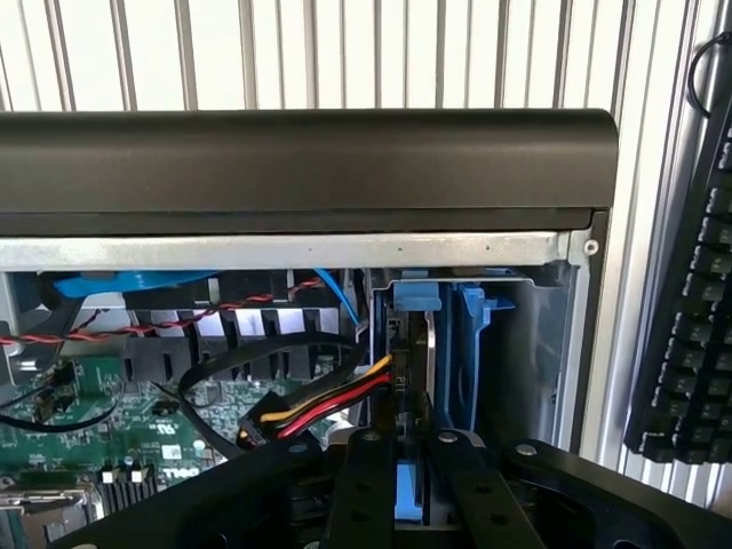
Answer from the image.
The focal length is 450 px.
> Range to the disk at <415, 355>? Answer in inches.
About 6.8 in from the camera.
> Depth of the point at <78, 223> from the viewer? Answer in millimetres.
Close to 141 mm.
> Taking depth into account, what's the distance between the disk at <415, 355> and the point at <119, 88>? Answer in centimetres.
Straight line: 26.7 cm.
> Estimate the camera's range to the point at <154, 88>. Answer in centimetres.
About 29.3 cm from the camera.
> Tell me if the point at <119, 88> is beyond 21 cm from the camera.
yes
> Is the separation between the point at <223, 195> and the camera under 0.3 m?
yes
